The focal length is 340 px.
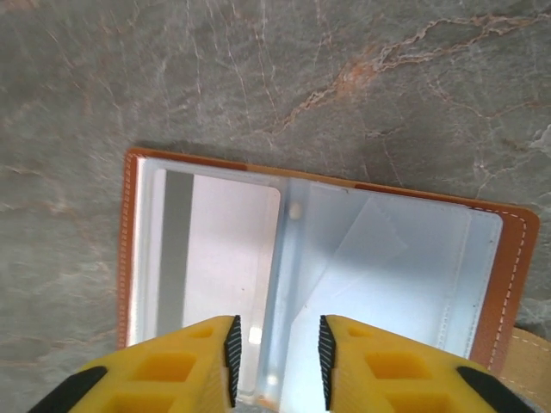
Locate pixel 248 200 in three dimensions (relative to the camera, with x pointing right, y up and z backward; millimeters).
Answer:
(-12, 1, -128)

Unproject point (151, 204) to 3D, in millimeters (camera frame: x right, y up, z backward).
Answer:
(-54, 0, -143)

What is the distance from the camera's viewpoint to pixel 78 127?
0.161m

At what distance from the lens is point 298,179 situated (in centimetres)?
12.7

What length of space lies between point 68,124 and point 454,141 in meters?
0.171

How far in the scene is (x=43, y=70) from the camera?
163 mm

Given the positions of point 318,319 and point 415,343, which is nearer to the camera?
point 415,343

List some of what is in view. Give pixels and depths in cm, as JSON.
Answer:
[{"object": "open card holder", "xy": [396, 258], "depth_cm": 11.5}]

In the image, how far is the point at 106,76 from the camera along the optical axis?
15.2 centimetres

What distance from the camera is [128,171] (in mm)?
152

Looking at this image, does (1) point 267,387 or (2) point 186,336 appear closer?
(2) point 186,336

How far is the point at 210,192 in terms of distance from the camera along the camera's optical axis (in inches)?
5.21

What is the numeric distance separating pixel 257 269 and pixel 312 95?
6.9 cm

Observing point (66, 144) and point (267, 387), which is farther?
point (66, 144)

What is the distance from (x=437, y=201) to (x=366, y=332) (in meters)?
0.054

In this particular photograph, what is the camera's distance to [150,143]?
0.150 meters

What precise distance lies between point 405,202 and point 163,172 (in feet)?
0.311

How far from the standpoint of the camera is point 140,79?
0.147m
